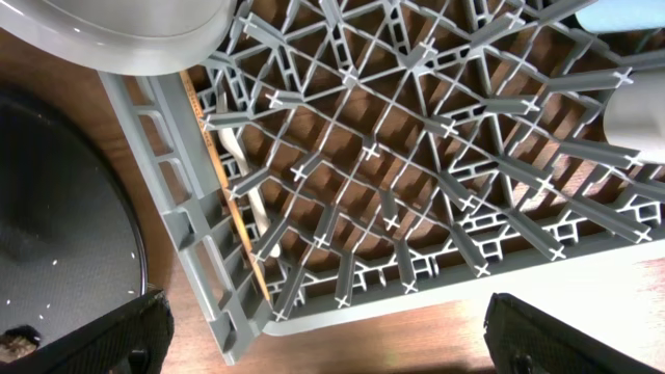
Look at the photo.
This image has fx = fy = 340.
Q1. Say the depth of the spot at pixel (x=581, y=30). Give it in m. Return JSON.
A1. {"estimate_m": 0.259}

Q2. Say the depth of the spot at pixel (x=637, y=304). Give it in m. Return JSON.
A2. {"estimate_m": 0.331}

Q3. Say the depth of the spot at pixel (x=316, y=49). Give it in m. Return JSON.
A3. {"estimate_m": 0.298}

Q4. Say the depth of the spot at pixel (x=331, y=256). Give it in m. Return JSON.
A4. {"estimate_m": 0.351}

